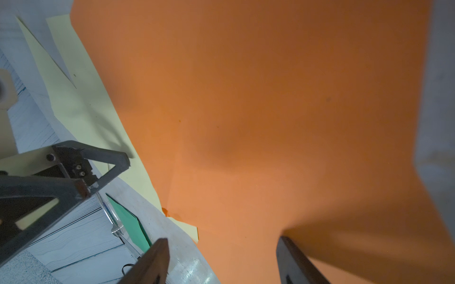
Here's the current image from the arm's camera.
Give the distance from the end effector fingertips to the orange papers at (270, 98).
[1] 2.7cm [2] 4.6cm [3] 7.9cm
[3]
